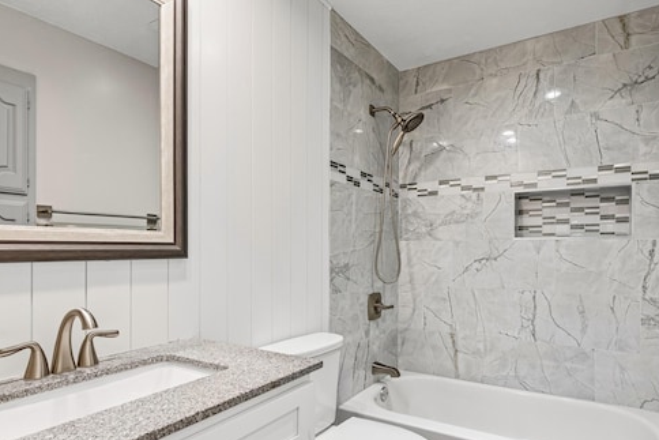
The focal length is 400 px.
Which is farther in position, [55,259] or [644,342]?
[644,342]

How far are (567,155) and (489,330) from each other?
44.3 inches

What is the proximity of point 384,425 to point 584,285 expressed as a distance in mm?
1356

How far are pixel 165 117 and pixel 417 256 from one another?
184 centimetres

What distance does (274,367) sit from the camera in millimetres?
1087

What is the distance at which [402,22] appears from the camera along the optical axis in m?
2.29

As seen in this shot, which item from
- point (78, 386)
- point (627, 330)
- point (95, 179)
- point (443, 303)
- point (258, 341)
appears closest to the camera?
point (78, 386)

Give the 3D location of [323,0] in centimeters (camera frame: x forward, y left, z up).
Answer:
(214, 2, 110)

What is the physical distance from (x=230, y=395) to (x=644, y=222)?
220cm

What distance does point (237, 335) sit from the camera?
5.18 ft

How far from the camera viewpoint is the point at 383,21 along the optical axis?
230 centimetres

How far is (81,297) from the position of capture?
45.7 inches

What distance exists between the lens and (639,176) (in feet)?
6.58

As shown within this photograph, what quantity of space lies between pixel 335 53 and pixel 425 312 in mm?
1681

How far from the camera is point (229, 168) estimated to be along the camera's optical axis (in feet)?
5.21

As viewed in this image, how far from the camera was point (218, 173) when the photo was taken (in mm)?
1545

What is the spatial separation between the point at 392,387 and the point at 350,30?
2.15 m

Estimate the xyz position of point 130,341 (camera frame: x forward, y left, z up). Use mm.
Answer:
(1255, 594, -368)

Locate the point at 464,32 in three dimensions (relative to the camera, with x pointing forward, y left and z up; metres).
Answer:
(2.36, -0.79, 1.08)

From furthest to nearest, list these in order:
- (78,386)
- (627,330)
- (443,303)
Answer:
(443,303)
(627,330)
(78,386)

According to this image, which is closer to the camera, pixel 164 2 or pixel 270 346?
pixel 164 2

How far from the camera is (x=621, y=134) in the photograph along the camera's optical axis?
6.80ft

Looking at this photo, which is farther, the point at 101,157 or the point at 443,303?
the point at 443,303
